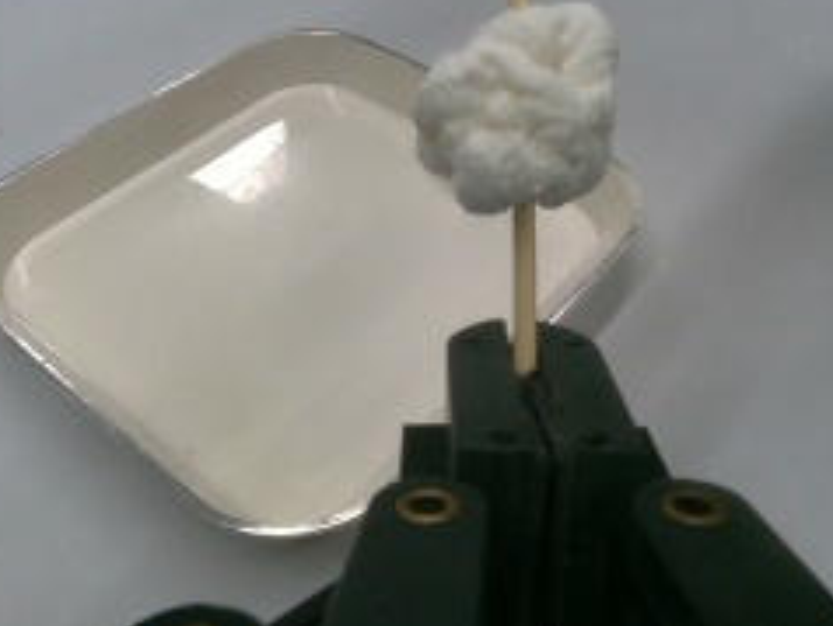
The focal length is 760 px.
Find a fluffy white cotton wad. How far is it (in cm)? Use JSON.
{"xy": [512, 117], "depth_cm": 9.0}
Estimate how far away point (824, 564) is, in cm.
16.2
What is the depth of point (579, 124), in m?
0.09
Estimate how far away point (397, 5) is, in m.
0.31
